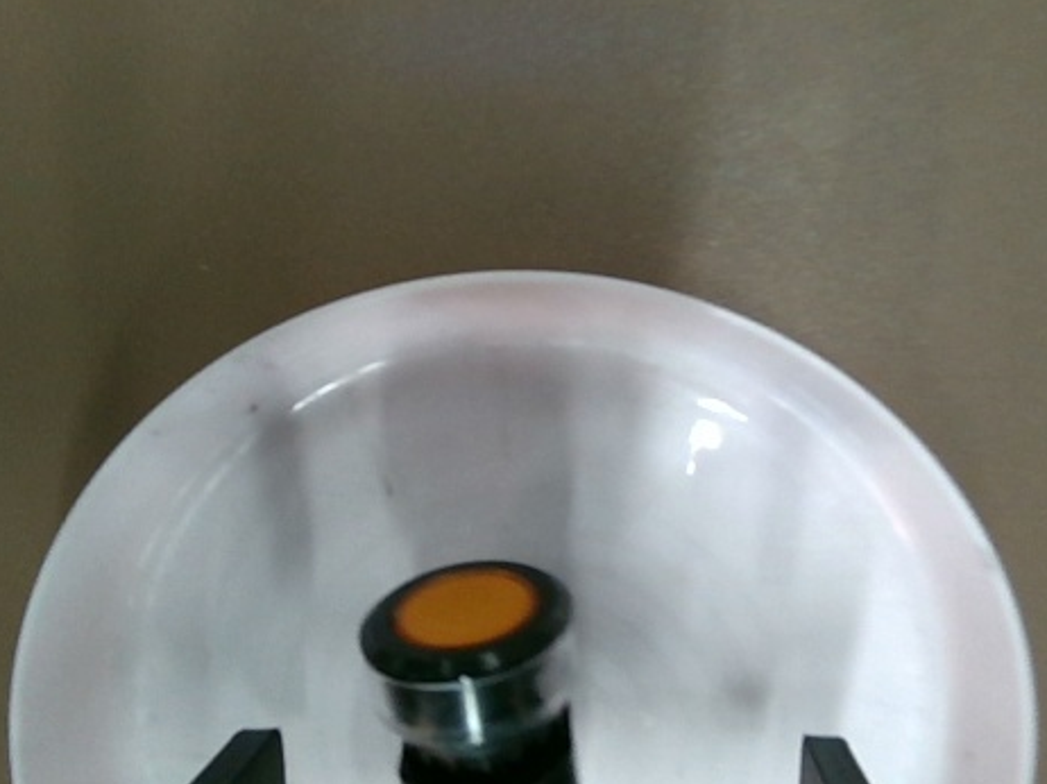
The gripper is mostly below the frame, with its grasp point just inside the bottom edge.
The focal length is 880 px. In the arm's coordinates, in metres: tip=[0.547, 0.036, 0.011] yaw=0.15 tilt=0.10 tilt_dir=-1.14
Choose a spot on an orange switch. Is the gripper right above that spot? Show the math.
Orange switch: pixel (472, 751)
Going straight down, the gripper lands at: (550, 757)
Gap right in the image ~ -0.012 m
Gap up in the image ~ 0.017 m
Image right, in the arm's axes = (cos(yaw), sin(yaw)) = (cos(0.15), sin(0.15)) = (0.989, 0.149)
Image up, in the arm's axes = (-sin(yaw), cos(yaw)) = (-0.149, 0.989)
Move = gap right * image right + gap up * image up = -0.012 * (0.989, 0.149) + 0.017 * (-0.149, 0.989) = (-0.014, 0.015) m
Target = tip + move = (0.547, 0.036) + (-0.014, 0.015) = (0.533, 0.051) m
Length of the move = sqrt((-0.014)**2 + 0.015**2) = 0.021 m
Lined up (within 0.02 m)? 0.021 >= 0.02, so no
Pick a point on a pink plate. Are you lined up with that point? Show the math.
Pink plate: pixel (785, 526)
Going straight down, the gripper lands at: (550, 757)
Gap right in the image ~ 0.045 m
Gap up in the image ~ 0.042 m
Image right, in the arm's axes = (cos(yaw), sin(yaw)) = (cos(0.15), sin(0.15)) = (0.989, 0.149)
Image up, in the arm's axes = (-sin(yaw), cos(yaw)) = (-0.149, 0.989)
Move = gap right * image right + gap up * image up = 0.045 * (0.989, 0.149) + 0.042 * (-0.149, 0.989) = (0.038, 0.048) m
Target = tip + move = (0.547, 0.036) + (0.038, 0.048) = (0.585, 0.084) m
Length of the move = sqrt(0.038**2 + 0.048**2) = 0.061 m
Lined up (within 0.02 m)? 0.061 >= 0.02, so no
